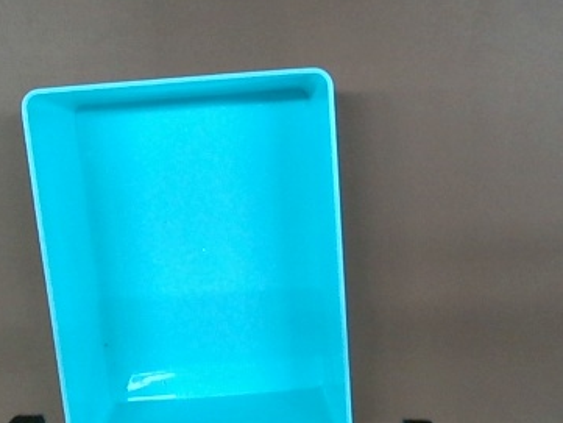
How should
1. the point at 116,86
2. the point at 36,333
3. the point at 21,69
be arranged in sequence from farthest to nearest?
the point at 36,333
the point at 21,69
the point at 116,86

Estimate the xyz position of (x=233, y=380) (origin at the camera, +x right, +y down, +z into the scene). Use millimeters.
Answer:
(-49, 168, 602)

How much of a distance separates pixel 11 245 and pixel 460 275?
1.432ft

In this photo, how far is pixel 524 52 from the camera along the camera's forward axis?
1.847 ft

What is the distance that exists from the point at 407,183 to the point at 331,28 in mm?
161

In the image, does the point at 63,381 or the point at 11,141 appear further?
the point at 11,141

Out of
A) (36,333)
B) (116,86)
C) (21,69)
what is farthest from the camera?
(36,333)

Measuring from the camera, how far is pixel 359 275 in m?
0.590

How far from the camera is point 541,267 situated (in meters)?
0.596

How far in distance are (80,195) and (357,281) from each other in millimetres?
276

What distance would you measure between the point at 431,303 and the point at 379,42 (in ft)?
0.837

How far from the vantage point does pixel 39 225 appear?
473 mm

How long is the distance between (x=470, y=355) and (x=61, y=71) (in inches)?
18.92

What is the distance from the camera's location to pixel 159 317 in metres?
0.589

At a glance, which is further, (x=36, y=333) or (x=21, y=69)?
(x=36, y=333)

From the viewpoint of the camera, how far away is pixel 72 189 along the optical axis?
541 mm

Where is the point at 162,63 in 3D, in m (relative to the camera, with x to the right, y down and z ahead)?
(-0.109, -0.136, 0.552)

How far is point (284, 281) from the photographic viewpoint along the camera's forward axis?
1.929ft

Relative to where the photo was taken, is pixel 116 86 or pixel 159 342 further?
pixel 159 342

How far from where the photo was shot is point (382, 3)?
552 mm

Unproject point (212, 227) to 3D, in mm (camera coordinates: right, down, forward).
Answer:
(-66, 15, 577)

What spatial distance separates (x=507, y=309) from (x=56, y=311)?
423 millimetres

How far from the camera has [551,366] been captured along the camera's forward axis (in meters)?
0.612
